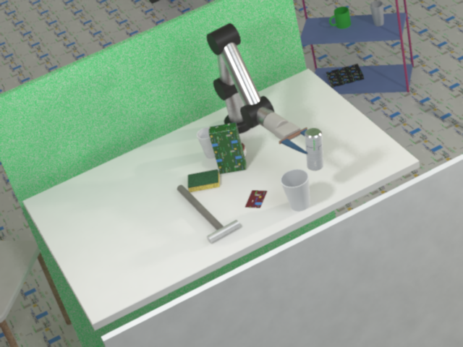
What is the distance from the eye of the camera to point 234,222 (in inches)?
132.32

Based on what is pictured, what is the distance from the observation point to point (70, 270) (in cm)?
338.6

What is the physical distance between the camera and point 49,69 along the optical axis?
6.25 metres

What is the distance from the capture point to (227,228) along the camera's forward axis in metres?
3.35

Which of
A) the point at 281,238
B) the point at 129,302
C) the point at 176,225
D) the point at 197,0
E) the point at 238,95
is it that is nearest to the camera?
the point at 129,302

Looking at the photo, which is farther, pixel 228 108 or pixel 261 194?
pixel 228 108

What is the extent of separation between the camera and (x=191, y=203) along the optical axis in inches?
137.66

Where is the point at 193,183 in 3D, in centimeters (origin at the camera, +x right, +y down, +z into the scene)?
(-12.8, 3.3, 356.2)

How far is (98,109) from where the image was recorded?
12.259ft

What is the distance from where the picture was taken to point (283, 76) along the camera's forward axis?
4.03m

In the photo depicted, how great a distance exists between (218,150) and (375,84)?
205.1 cm

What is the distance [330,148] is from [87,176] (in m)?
0.87

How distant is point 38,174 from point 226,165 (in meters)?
0.69

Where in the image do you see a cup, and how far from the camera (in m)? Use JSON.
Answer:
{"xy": [296, 189], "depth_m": 3.304}

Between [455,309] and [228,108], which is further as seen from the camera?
[228,108]

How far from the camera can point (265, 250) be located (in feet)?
14.56

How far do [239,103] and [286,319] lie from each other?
90.1 centimetres

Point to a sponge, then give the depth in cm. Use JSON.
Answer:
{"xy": [203, 181], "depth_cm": 355.9}

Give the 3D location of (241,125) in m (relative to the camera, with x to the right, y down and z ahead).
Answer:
(0.035, -0.170, 3.749)
